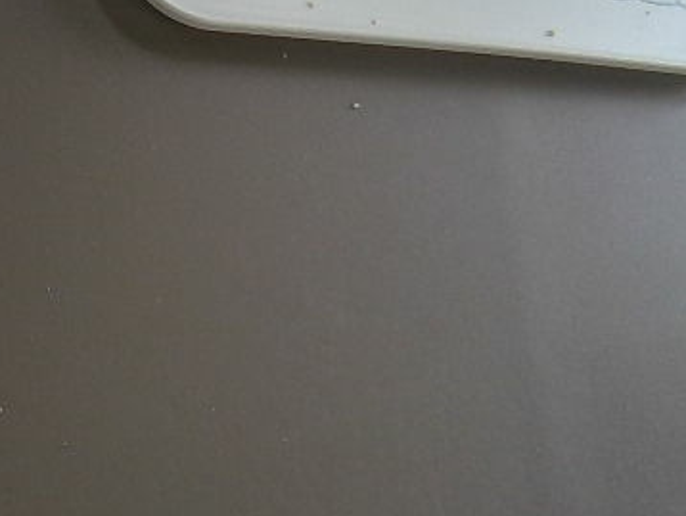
[request] What's the camera depth reading for point 552,449?
[reply] 34.6 centimeters
[request] Camera-to-point 45,367 range?
[reply] 27.1 centimeters
[request] Looking at this photo, what's the depth of point 363,330?
[reply] 32.1 centimeters
[request] Give the depth of point 129,85 relative to the camera.
[reply] 30.0 centimeters
[request] Checking: how far is point 493,70 from my camera right now?
[reply] 36.9 centimeters
[request] What's the distance to point 365,261 from the camera position?
[reply] 32.7 centimeters
[request] How far does point 585,261 lie from the point of view of this shot?
[reply] 37.0 centimeters
